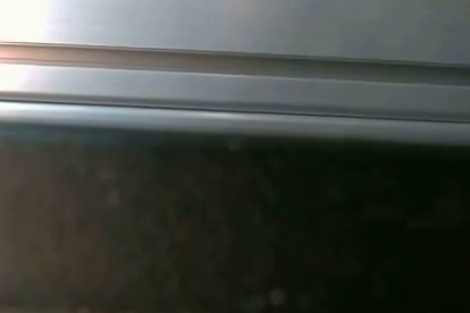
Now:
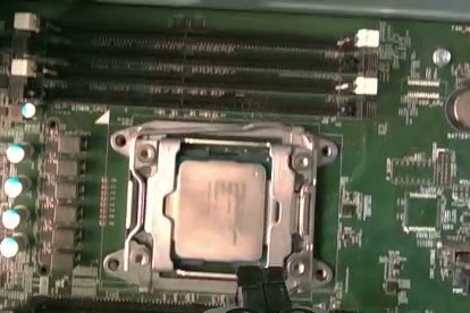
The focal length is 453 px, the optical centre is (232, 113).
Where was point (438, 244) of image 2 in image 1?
out of view
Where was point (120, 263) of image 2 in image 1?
out of view
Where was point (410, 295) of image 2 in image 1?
out of view
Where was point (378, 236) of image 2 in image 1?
out of view
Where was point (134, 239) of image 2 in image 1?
out of view
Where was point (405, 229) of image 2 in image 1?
out of view
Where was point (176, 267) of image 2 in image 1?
out of view
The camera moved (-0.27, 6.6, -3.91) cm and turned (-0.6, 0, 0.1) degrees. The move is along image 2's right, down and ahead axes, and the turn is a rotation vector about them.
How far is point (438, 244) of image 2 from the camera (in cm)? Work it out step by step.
In image 1: out of view, so can't triangulate
Estimated depth ≈ 20.5 cm
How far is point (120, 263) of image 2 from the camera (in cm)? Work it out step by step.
In image 1: out of view, so can't triangulate
Estimated depth ≈ 20.1 cm
